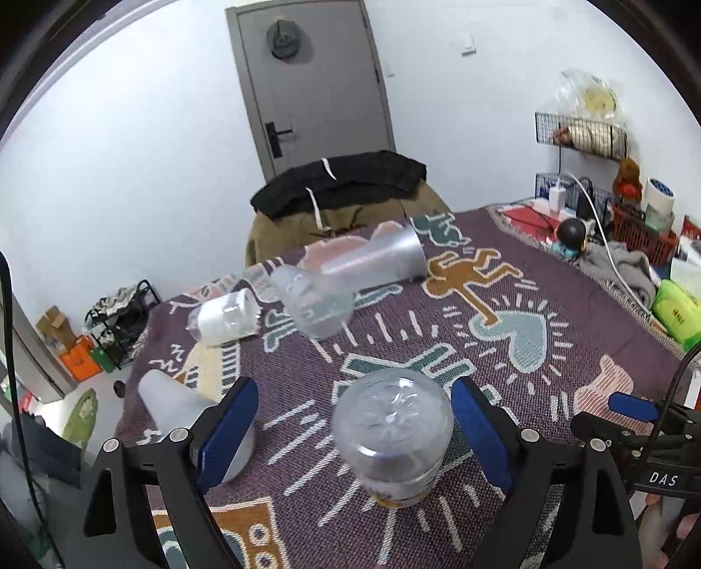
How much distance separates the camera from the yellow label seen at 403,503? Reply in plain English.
Approximately 157mm.
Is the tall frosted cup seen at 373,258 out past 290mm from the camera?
yes
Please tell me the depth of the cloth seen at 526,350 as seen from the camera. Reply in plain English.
The cloth seen at 526,350 sits about 274mm away.
